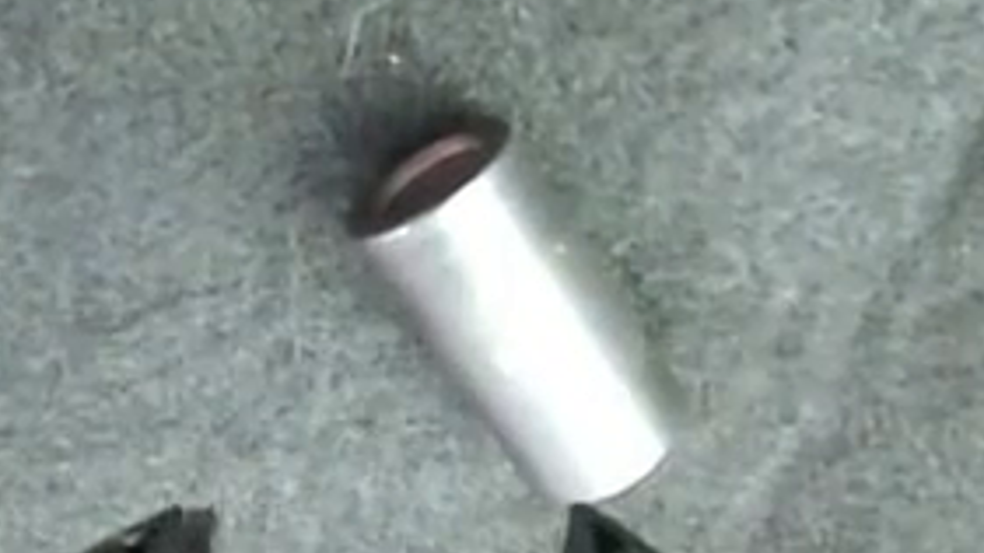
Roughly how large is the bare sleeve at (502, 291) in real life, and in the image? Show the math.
Actual size ≈ 3.9 cm
Opposite edges: (406, 152), (634, 484)
Apparent size = √((634 − 406)² + (484 − 152)²) = 403 px
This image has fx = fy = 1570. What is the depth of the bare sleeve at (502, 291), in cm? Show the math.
Depth = focal length × actual size / apparent size = 1570 × 3.9 / 403 = 15.2 cm
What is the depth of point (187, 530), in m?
0.128
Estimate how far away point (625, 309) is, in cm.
15.2
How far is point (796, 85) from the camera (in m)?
0.147
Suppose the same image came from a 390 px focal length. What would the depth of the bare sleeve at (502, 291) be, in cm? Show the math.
Depth = focal length × actual size / apparent size = 390 × 3.9 / 403 = 3.8 cm
